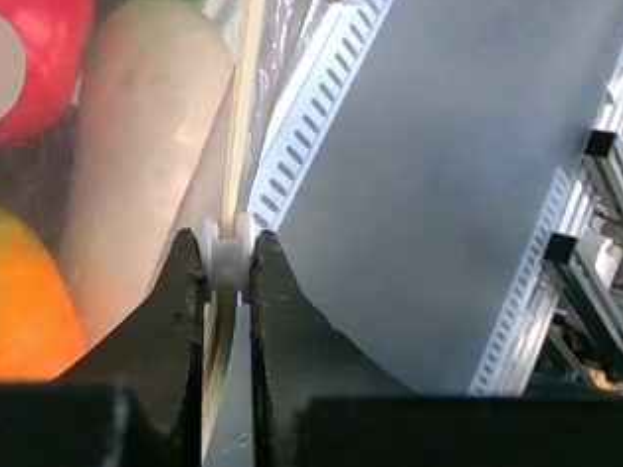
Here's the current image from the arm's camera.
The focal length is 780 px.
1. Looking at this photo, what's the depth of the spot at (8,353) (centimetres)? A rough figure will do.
17 cm.
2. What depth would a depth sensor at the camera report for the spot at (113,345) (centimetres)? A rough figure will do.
9 cm.
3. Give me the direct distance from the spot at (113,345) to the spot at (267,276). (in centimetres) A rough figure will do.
3 cm.
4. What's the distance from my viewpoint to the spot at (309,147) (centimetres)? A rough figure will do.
47 cm.
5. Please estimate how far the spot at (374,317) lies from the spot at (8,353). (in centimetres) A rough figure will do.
42 cm.
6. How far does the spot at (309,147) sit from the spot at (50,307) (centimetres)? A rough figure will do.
31 cm.
